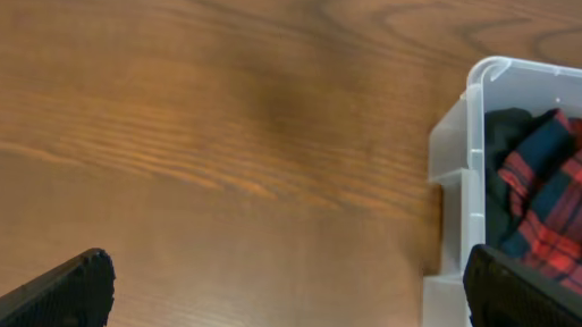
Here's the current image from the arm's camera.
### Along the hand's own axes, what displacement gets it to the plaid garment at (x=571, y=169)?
right 250 millimeters, down 91 millimeters, forward 199 millimeters

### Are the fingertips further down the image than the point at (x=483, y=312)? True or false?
false

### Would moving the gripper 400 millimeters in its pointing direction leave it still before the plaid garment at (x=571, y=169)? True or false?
false

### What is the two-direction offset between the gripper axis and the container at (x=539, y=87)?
right 228 millimeters, down 31 millimeters

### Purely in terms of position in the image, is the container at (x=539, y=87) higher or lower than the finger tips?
higher

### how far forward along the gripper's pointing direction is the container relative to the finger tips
about 238 millimeters

